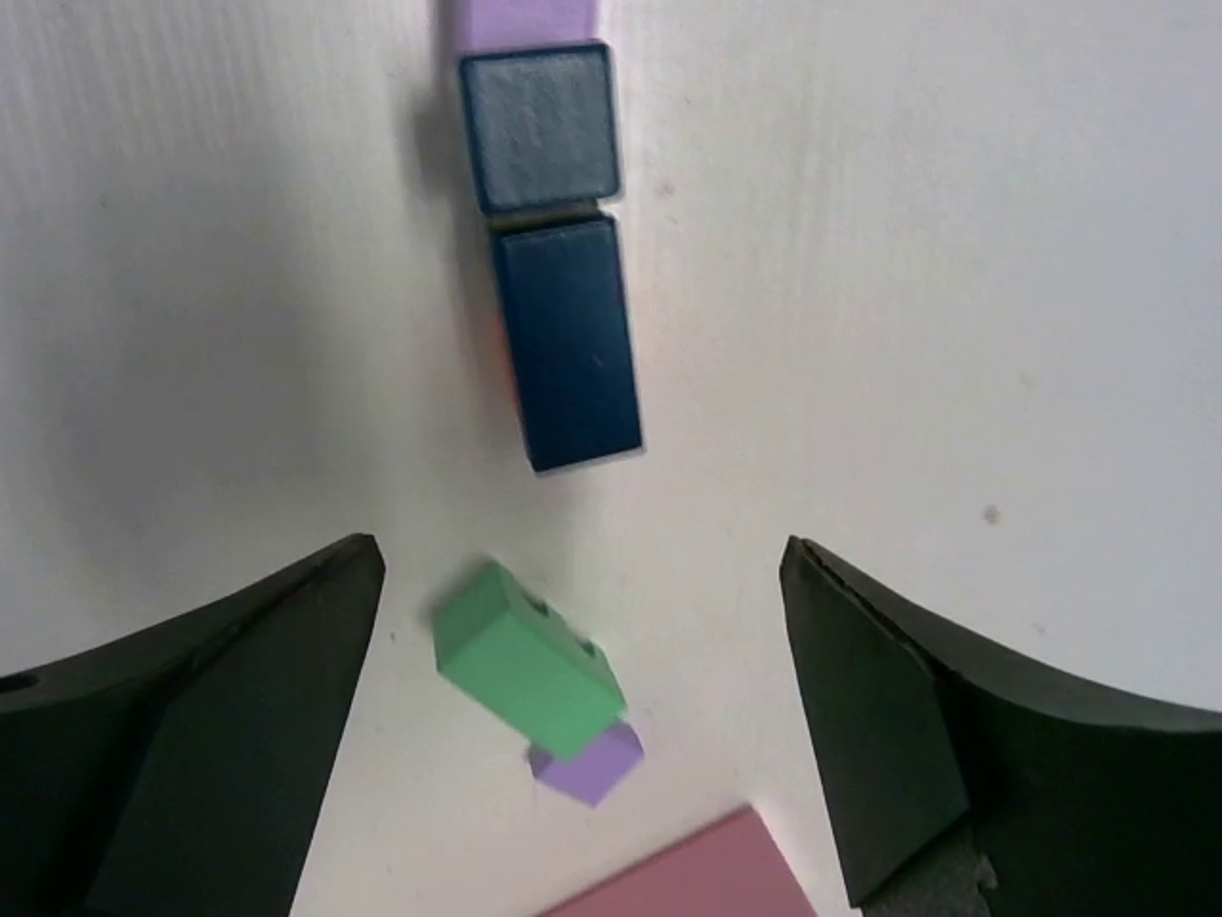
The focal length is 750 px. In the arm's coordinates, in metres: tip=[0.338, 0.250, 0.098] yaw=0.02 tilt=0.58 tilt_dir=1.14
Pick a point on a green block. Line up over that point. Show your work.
Green block: at (510, 654)
Where the gripper would land: (540, 477)
Offset right in the picture ≈ -0.008 m
Offset up in the picture ≈ -0.064 m
Picture right, in the arm's axes = (cos(yaw), sin(yaw)) = (cos(0.02), sin(0.02)) = (1.000, 0.020)
Picture up, in the arm's axes = (-sin(yaw), cos(yaw)) = (-0.020, 1.000)
Move = offset right * picture right + offset up * picture up = -0.008 * (1.000, 0.020) + (-0.064) * (-0.020, 1.000) = (-0.007, -0.064) m
Goal = tip + move = (0.338, 0.250) + (-0.007, -0.064) = (0.331, 0.186) m
Distance to move = sqrt((-0.007)^2 + (-0.064)^2) = 0.064 m
Already lined up (within 0.02 m)? 0.064 >= 0.02, so no
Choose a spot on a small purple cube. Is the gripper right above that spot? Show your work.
Small purple cube: at (604, 763)
Where the gripper would land: (540, 477)
Offset right in the picture ≈ 0.025 m
Offset up in the picture ≈ -0.129 m
Picture right, in the arm's axes = (cos(yaw), sin(yaw)) = (cos(0.02), sin(0.02)) = (1.000, 0.020)
Picture up, in the arm's axes = (-sin(yaw), cos(yaw)) = (-0.020, 1.000)
Move = offset right * picture right + offset up * picture up = 0.025 * (1.000, 0.020) + (-0.129) * (-0.020, 1.000) = (0.028, -0.129) m
Goal = tip + move = (0.338, 0.250) + (0.028, -0.129) = (0.366, 0.121) m
Distance to move = sqrt(0.028^2 + (-0.129)^2) = 0.132 m
Lined up (within 0.02 m)? 0.132 >= 0.02, so no
